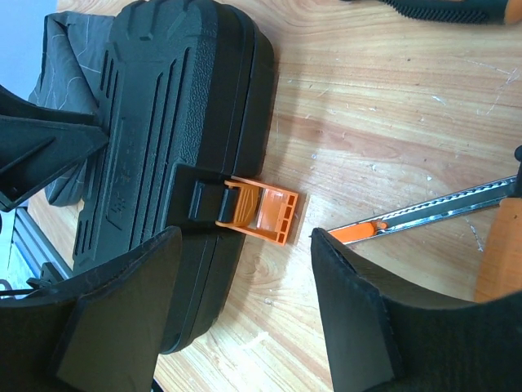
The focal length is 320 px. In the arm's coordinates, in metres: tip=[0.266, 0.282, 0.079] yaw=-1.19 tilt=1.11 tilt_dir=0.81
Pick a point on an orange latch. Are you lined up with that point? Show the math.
Orange latch: pixel (267, 222)
Spot straight below the gripper: (315, 232)
Gap right in the picture ≈ -0.032 m
Gap up in the picture ≈ 0.005 m
Picture right, in the arm's axes = (cos(yaw), sin(yaw)) = (cos(-1.19), sin(-1.19)) = (0.372, -0.928)
Picture up, in the arm's axes = (-sin(yaw), cos(yaw)) = (0.928, 0.372)
Move = gap right · picture right + gap up · picture up = -0.032 · (0.372, -0.928) + 0.005 · (0.928, 0.372) = (-0.007, 0.032) m
Goal = tip + move = (0.266, 0.282) + (-0.007, 0.032) = (0.259, 0.314) m
Distance to move = √((-0.007)² + 0.032²) = 0.033 m
Lined up (within 0.02 m)? 0.033 ≥ 0.02, so no
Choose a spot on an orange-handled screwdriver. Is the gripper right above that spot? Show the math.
Orange-handled screwdriver: pixel (499, 279)
Spot straight below the gripper: (315, 232)
Gap right in the picture ≈ 0.094 m
Gap up in the picture ≈ -0.016 m
Picture right, in the arm's axes = (cos(yaw), sin(yaw)) = (cos(-1.19), sin(-1.19)) = (0.372, -0.928)
Picture up, in the arm's axes = (-sin(yaw), cos(yaw)) = (0.928, 0.372)
Move = gap right · picture right + gap up · picture up = 0.094 · (0.372, -0.928) + (-0.016) · (0.928, 0.372) = (0.020, -0.093) m
Goal = tip + move = (0.266, 0.282) + (0.020, -0.093) = (0.286, 0.189) m
Distance to move = √(0.020² + (-0.093)²) = 0.095 m
Lined up (within 0.02 m)? 0.095 ≥ 0.02, so no
